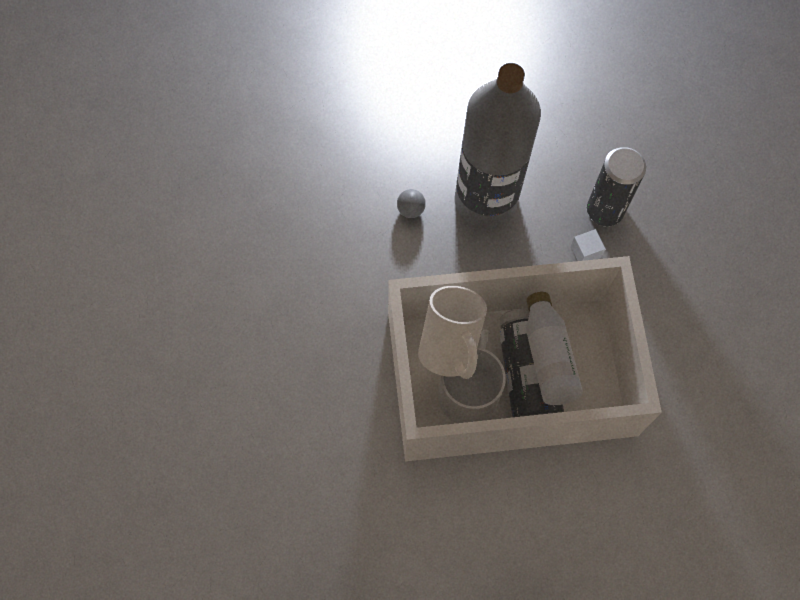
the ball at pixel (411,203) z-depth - 1.4 m
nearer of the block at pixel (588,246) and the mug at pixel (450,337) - the mug
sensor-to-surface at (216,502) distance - 1.3 m
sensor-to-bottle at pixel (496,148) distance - 1.2 m
